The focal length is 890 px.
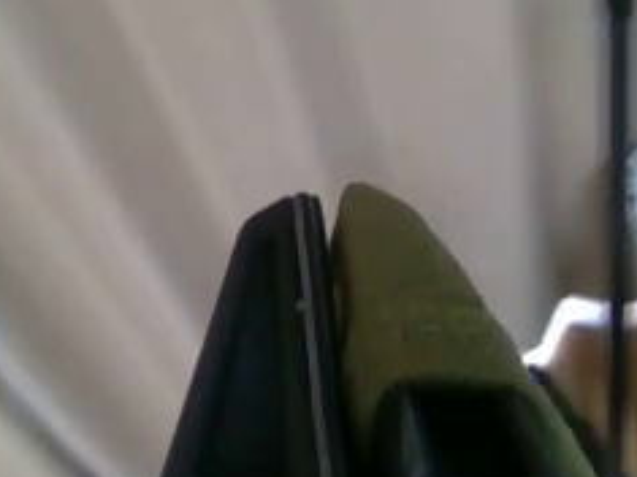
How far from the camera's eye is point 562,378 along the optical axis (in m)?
1.255

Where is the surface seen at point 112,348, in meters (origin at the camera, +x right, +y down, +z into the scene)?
(-0.240, 0.126, 1.017)

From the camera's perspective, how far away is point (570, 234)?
3.847 ft

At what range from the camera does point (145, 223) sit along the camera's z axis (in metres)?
0.868

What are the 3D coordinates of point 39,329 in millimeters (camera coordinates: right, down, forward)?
(-297, 95, 924)

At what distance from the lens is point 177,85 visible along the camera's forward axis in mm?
839

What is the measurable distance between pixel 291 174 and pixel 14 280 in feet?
0.980

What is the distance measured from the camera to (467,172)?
1.028 m

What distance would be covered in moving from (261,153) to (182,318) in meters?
0.207

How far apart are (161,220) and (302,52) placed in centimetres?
22.2

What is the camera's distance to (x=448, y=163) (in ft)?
3.349

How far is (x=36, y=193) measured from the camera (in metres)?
0.853

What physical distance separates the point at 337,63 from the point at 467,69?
0.138m

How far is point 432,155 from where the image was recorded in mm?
1013

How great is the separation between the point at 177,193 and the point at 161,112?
8.8 centimetres

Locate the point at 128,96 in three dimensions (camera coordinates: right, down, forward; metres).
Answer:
(-0.176, -0.132, 0.813)

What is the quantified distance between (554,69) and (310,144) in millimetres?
290

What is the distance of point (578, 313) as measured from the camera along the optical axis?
4.268ft
